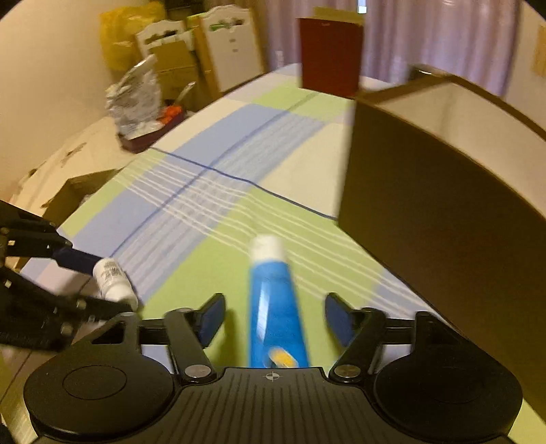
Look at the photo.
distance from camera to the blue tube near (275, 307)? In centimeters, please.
13.0 cm

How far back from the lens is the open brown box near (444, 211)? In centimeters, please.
12.8 cm

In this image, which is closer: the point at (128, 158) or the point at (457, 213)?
The point at (457, 213)

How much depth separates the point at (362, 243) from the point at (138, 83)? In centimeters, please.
59.1 cm

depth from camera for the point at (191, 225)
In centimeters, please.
23.1 cm

